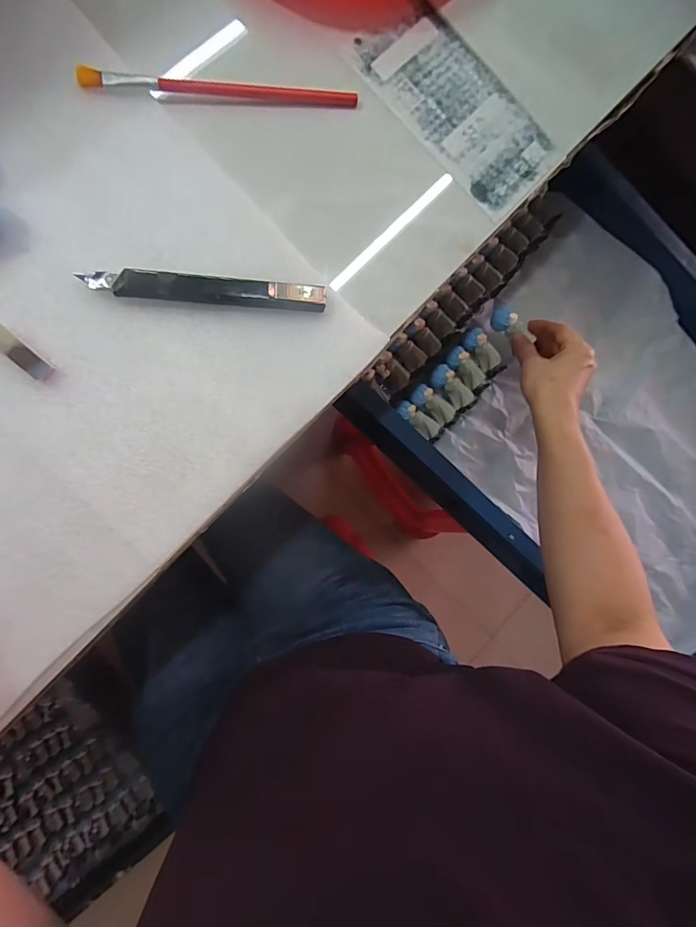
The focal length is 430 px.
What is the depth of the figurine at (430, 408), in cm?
48.6
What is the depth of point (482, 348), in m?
0.501
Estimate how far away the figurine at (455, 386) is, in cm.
49.3
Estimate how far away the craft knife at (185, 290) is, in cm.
25.6
